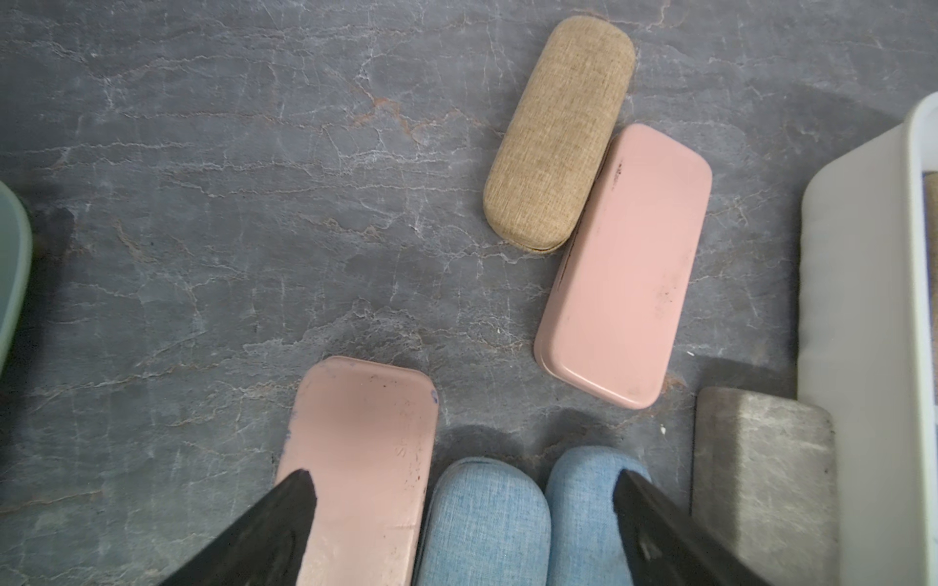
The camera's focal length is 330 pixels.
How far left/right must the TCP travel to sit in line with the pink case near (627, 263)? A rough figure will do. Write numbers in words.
right ninety-five millimetres

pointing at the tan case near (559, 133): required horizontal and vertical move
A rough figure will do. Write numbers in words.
right fifty-five millimetres, up eighty-one millimetres

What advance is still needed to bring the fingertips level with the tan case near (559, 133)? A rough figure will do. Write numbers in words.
one hundred fifty-three millimetres

